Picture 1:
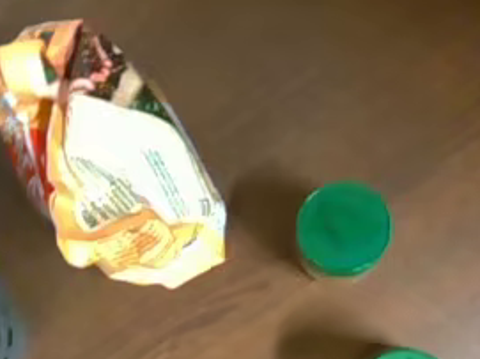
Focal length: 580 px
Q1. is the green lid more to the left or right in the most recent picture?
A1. right

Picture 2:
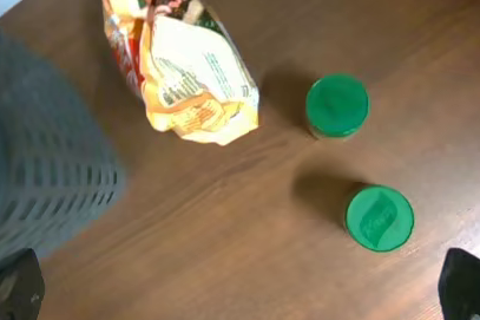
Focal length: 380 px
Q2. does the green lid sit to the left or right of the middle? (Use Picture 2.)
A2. right

